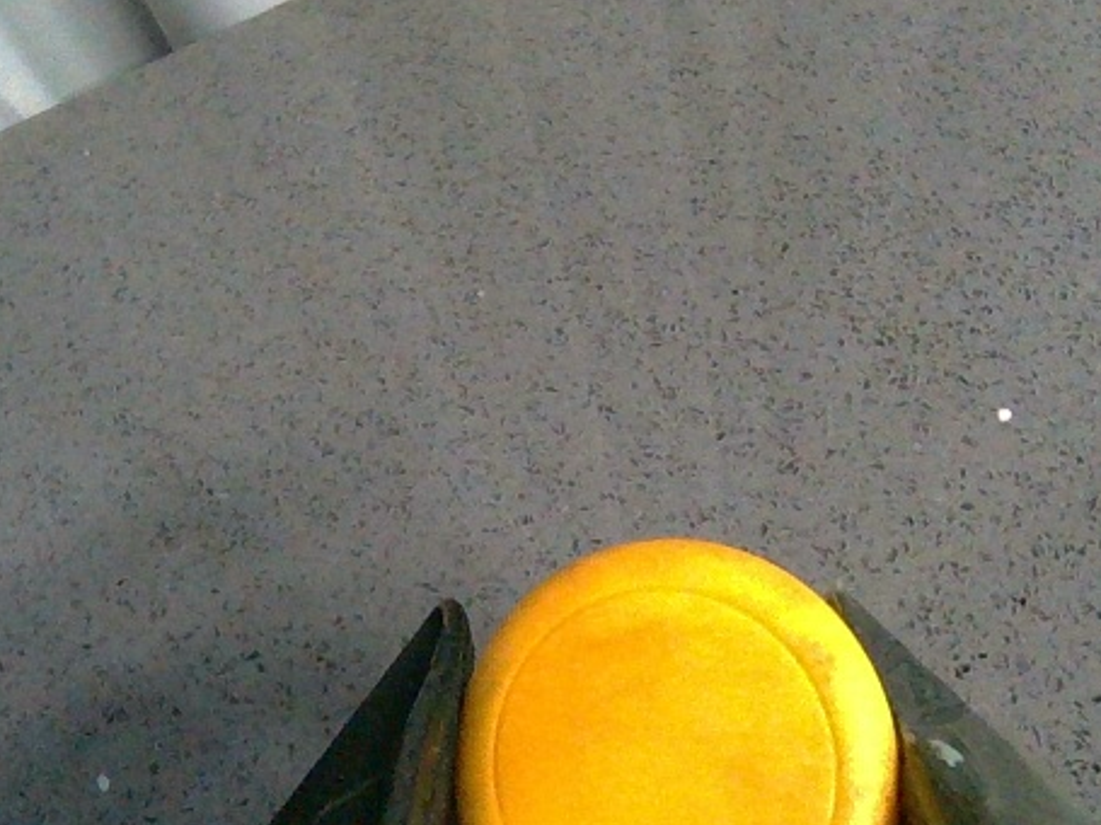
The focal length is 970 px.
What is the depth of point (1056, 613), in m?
0.217
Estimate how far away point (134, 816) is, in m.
0.222
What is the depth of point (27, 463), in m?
0.289
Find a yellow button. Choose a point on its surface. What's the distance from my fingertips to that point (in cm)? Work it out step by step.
Where the fingertips would meet: pixel (638, 629), depth: about 10.2 cm
Yellow button: pixel (681, 760), depth: about 7.8 cm
Ahead = object depth - fingertip depth = 7.8 - 10.2 = -2.4 cm
Right of the fingertips: about 0.1 cm
Down from the fingertips: about 0.6 cm
Total distance = sqrt(ahead^2 + right^2 + down^2) = sqrt((-2.4)^2 + 0.1^2 + 0.6^2) = 2.5 cm
